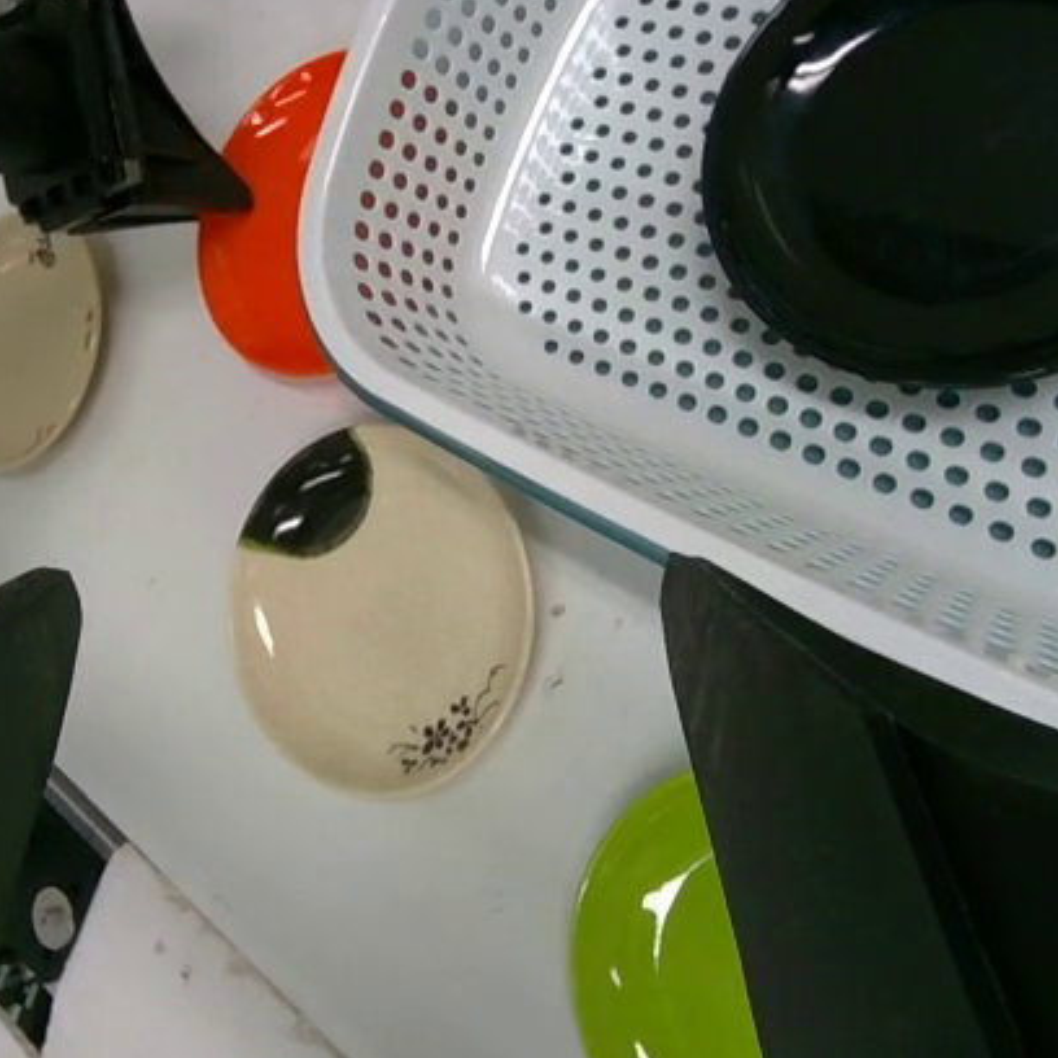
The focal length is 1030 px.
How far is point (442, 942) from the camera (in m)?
0.394
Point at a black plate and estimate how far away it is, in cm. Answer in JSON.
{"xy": [965, 146], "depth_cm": 30.7}
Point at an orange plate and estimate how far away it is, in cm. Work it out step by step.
Position in the image: (247, 250)
Endpoints: (262, 365), (274, 85)
Apparent size = sqrt((274 - 262)**2 + (365 - 85)**2) = 280 px
Real size ~ 13.4 cm
Distance = focal length * real size / apparent size = 1030 * 13.4 / 280 = 49.3 cm
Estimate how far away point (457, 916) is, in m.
0.392
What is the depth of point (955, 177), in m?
0.308
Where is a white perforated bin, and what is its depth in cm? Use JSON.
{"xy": [517, 289], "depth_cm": 40.9}
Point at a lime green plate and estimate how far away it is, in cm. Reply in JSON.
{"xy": [662, 1002], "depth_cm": 33.8}
